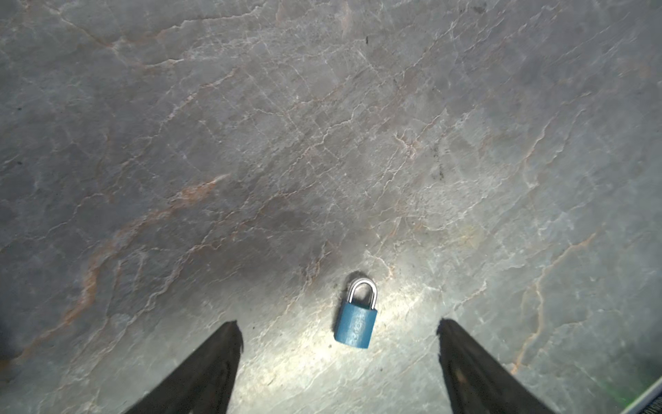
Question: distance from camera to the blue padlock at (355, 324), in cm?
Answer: ~15.6 cm

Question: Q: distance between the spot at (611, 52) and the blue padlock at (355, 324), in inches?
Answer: ~13.5 in

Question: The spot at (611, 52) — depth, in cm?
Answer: ~22.7 cm

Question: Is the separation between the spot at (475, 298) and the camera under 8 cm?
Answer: no

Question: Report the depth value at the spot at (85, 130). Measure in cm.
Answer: ~14.5 cm

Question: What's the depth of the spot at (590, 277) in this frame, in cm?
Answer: ~20.5 cm

